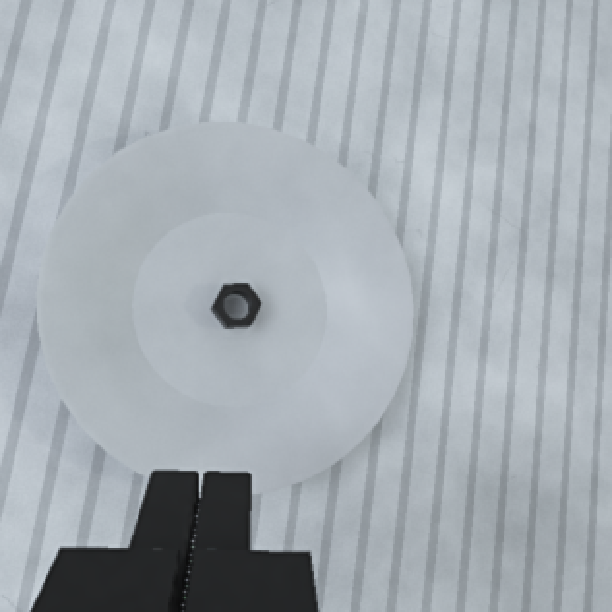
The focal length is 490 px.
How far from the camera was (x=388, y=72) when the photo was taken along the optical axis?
27.4cm

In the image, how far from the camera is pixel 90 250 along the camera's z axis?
7.94 inches

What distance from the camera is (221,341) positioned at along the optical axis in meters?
0.22

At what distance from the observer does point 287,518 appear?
221mm

